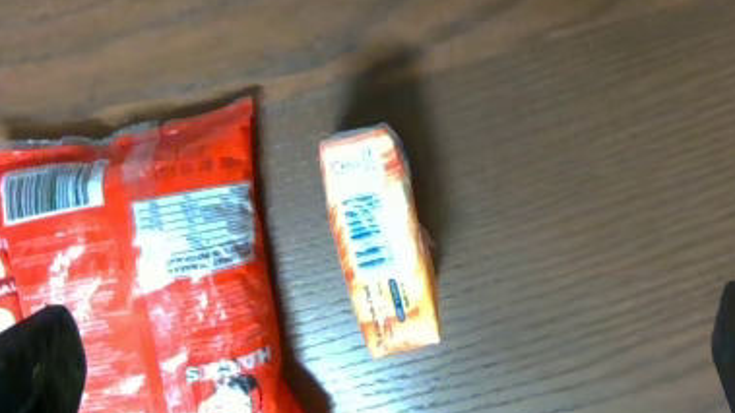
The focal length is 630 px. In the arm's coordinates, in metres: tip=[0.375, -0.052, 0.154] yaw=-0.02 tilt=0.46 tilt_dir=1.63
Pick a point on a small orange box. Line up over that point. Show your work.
Small orange box: pixel (373, 218)
Spot straight below the gripper: (396, 235)
Error right in the image ≈ -0.007 m
Error up in the image ≈ 0.006 m
Image right, in the arm's axes = (cos(yaw), sin(yaw)) = (cos(-0.02), sin(-0.02)) = (1.000, -0.020)
Image up, in the arm's axes = (-sin(yaw), cos(yaw)) = (0.020, 1.000)
Move = error right * image right + error up * image up = -0.007 * (1.000, -0.020) + 0.006 * (0.020, 1.000) = (-0.007, 0.006) m
New position = tip + move = (0.375, -0.052) + (-0.007, 0.006) = (0.368, -0.046) m
Length of the move = sqrt((-0.007)^2 + 0.006^2) = 0.009 m
Lined up before the move (within 0.02 m)? 0.009 < 0.02, so yes
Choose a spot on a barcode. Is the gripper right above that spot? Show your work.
Barcode: pixel (59, 189)
Spot straight below the gripper: (396, 235)
Error right in the image ≈ -0.127 m
Error up in the image ≈ 0.011 m
Image right, in the arm's axes = (cos(yaw), sin(yaw)) = (cos(-0.02), sin(-0.02)) = (1.000, -0.020)
Image up, in the arm's axes = (-sin(yaw), cos(yaw)) = (0.020, 1.000)
Move = error right * image right + error up * image up = -0.127 * (1.000, -0.020) + 0.011 * (0.020, 1.000) = (-0.127, 0.014) m
New position = tip + move = (0.375, -0.052) + (-0.127, 0.014) = (0.248, -0.038) m
Length of the move = sqrt((-0.127)^2 + 0.014^2) = 0.128 m
Lined up (within 0.02 m)? 0.128 >= 0.02, so no
